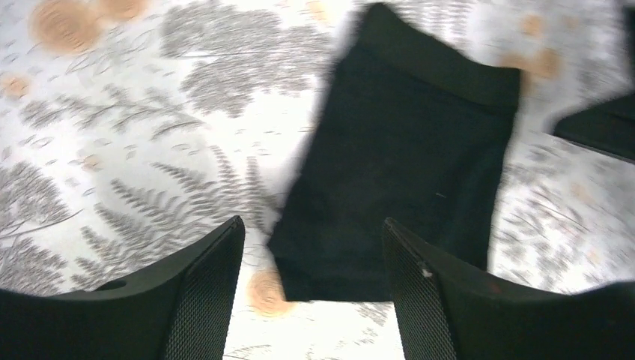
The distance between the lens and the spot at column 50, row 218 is 214 millimeters.
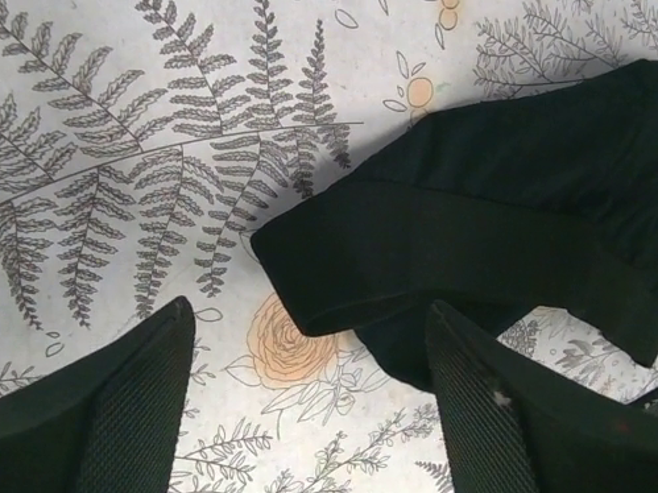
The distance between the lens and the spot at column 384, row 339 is 210 millimeters.
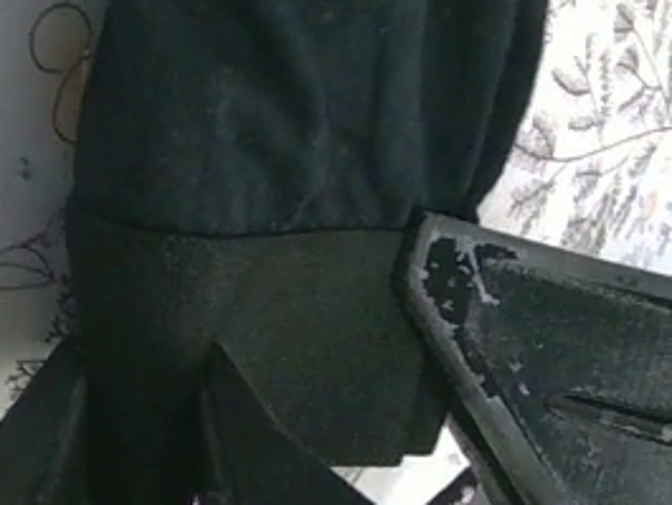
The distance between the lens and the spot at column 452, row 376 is 179 millimeters.
